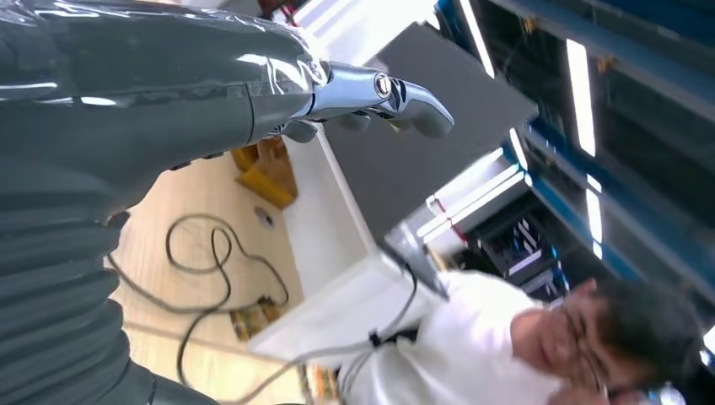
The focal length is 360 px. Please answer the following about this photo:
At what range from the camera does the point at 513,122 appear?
1.409 feet

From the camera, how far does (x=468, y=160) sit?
443 millimetres
